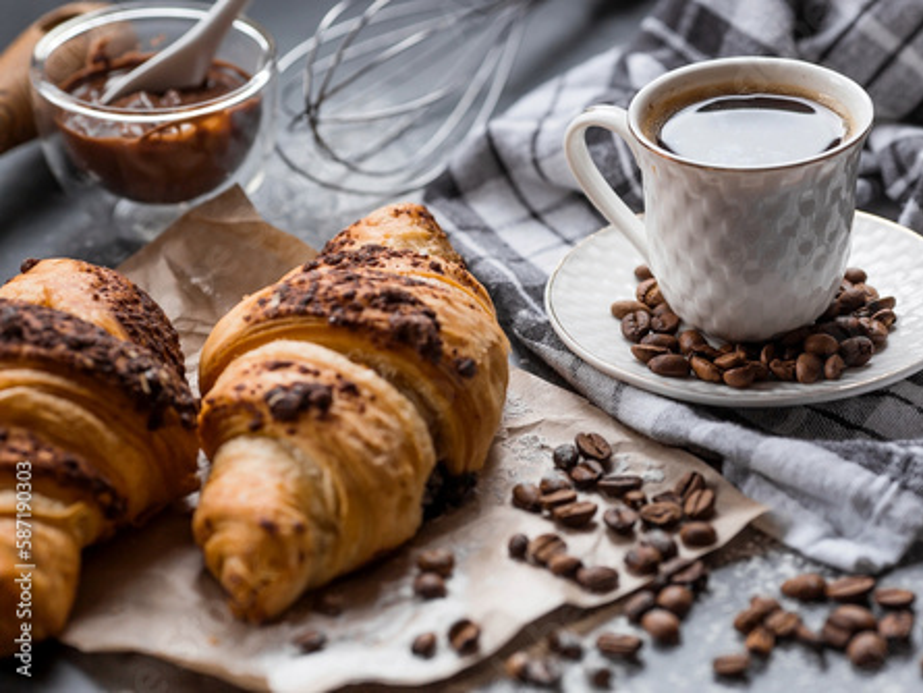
teleop here, will the baked croissant located at (343, 405) fit between the pads at 100mm open? Return a boolean.

True

teleop here, will the white coffee cup located at (735, 210) fit between the pads at 200mm open? Return a boolean.

True

teleop here, will the chocolate spread in jar located at (164, 142) fit between the pads at 29mm open? Return a boolean.

False

